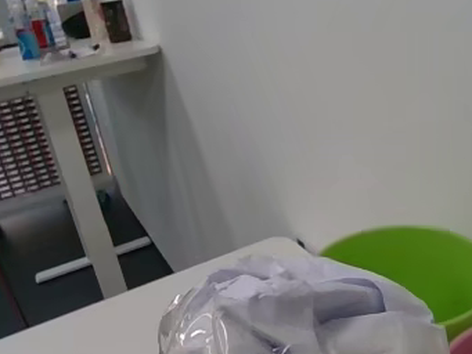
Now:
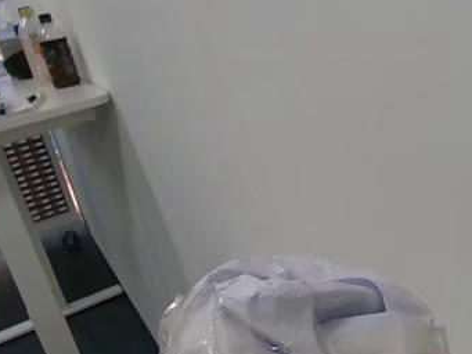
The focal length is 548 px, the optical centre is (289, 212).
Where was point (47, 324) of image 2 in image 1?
[96, 242]
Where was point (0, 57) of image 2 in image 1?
[58, 20]
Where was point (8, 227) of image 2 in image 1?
[70, 155]
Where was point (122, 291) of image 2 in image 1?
[150, 241]
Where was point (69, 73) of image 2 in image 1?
[123, 30]
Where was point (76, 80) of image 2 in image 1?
[129, 37]
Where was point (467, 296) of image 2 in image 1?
[412, 135]
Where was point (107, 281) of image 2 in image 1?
[136, 234]
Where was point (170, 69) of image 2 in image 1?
[219, 15]
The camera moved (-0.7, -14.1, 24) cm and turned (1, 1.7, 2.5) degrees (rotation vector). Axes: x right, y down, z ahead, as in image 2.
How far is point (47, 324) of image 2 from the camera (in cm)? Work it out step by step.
Match in image 1: (96, 242)
Lens distortion: small
With the camera's turn undone = (96, 242) rotated by (-1, -1.7, -2.5) degrees = (79, 261)
Disparity in y = 261 − 324 = -63 px
Pixels from centre = 261 − 212 = 49 px
Depth = (focal length × move down − pixels from centre × move ahead) ÷ disparity = (548 × (-14.1) − 49 × 24) ÷ (-63) = (-7726.8 − 1176) ÷ (-63) = -8902.8 ÷ (-63) = 141.3 cm
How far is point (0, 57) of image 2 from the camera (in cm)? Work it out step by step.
Match in image 1: (58, 20)
Lens distortion: small
With the camera's turn undone = (58, 20) rotated by (-1, -1.7, -2.5) degrees = (32, 39)
Disparity in x = 32 − 0 = 32 px
Pixels from centre = 32 − 289 = -257 px
Depth = (focal length × move right − pixels from centre × move ahead) ÷ disparity = (548 × (-0.7) − (-257) × 24) ÷ 32 = (-383.6 − (-6168)) ÷ 32 = 5784.4 ÷ 32 = 180.8 cm
